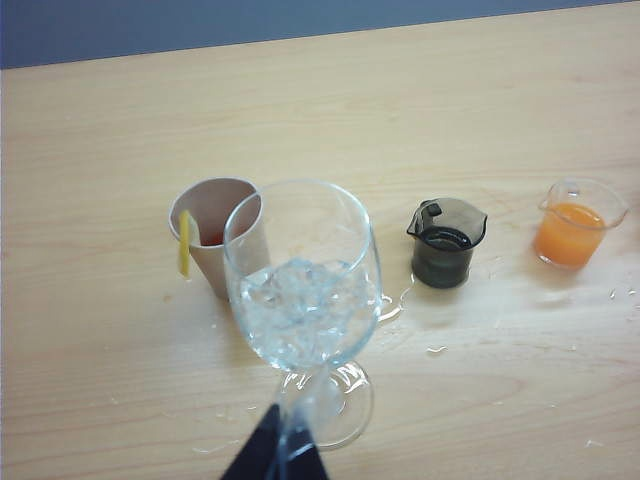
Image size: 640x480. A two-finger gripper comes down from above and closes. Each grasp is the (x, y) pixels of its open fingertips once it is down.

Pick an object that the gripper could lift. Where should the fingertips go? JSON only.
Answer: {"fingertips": [[398, 235], [491, 254]]}

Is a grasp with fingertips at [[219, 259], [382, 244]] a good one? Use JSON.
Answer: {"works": true}

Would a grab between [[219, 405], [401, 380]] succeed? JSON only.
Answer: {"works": false, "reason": "misses"}

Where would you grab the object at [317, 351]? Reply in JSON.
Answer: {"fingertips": [[219, 254], [381, 238]]}

